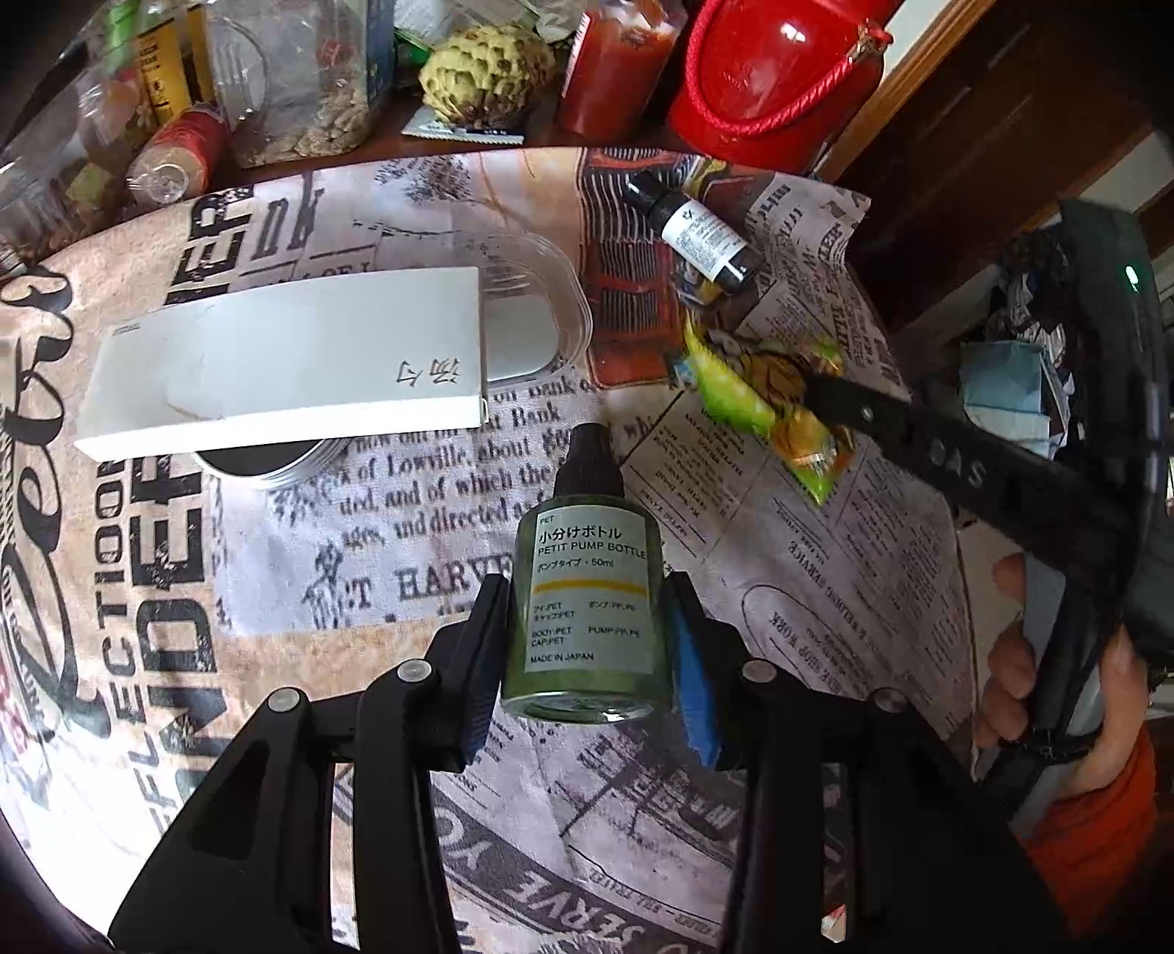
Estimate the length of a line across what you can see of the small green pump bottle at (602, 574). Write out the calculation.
Real size ≈ 3.5 cm
Edges: (514, 566), (661, 580)
Size in pixels = √((661 - 514)² + (580 - 566)²) = 148 px
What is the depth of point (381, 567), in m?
0.130
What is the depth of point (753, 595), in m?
0.160
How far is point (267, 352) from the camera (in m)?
0.104
